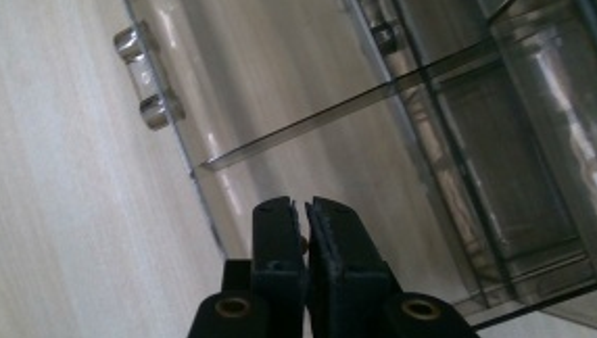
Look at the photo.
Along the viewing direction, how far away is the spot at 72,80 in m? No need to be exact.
0.19 m

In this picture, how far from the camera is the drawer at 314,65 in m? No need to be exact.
0.19 m

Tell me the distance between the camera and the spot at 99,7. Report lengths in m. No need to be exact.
0.20 m

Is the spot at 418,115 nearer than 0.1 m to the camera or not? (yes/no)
no

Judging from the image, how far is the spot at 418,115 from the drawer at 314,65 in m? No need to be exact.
0.05 m

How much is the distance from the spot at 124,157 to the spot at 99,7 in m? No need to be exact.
0.07 m

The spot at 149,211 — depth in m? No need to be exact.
0.19 m

